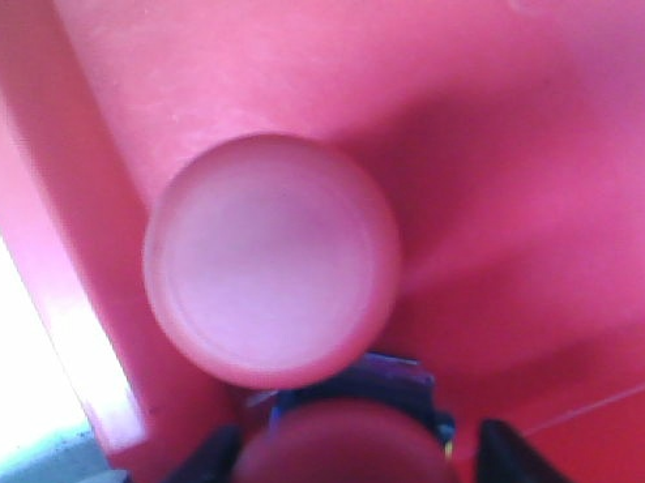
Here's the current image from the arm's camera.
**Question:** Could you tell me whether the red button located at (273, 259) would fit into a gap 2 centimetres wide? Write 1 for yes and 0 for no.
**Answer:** 0

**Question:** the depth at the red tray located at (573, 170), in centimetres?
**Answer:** Around 17.1 centimetres.

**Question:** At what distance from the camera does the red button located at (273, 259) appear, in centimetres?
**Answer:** It's 9.5 centimetres away.

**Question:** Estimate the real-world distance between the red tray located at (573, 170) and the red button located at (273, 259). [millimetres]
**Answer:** About 107 millimetres.

